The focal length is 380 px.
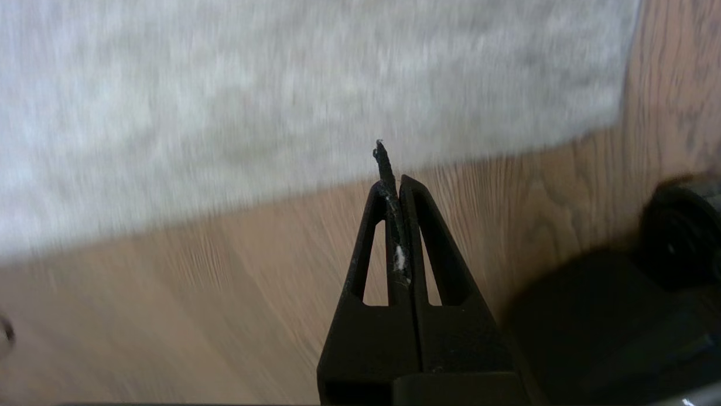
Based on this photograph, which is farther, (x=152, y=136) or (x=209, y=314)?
(x=209, y=314)

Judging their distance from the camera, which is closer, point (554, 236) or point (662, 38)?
point (662, 38)

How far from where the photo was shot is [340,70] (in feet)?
1.221

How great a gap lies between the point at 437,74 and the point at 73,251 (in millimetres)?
510

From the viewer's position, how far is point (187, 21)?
0.347 m

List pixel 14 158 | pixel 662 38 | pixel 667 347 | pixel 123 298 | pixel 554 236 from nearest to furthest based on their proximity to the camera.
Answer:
pixel 667 347 → pixel 662 38 → pixel 14 158 → pixel 554 236 → pixel 123 298

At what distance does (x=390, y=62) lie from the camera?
367 millimetres

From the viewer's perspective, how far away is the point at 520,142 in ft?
1.330

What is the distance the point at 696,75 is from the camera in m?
0.392

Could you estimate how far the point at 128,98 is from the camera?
0.388 metres

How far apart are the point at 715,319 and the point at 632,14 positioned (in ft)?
0.902

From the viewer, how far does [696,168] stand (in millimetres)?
457

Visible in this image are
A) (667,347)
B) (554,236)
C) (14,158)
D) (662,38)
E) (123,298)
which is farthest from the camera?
(123,298)

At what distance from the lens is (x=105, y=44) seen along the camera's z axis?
14.09 inches

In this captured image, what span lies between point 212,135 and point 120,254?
247mm

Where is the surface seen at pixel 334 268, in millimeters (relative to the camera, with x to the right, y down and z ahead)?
(-36, 93, 540)

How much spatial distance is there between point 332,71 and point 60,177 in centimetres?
34.0

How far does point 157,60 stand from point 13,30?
0.408 ft

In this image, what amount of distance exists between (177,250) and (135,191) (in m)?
0.102

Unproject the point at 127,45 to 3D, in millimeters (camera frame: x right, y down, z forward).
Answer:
(-218, -147, 359)

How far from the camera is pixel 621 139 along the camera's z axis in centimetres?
43.3

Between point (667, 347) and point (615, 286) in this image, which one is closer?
point (667, 347)

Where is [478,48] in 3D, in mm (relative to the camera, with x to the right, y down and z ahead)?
(111, -145, 358)
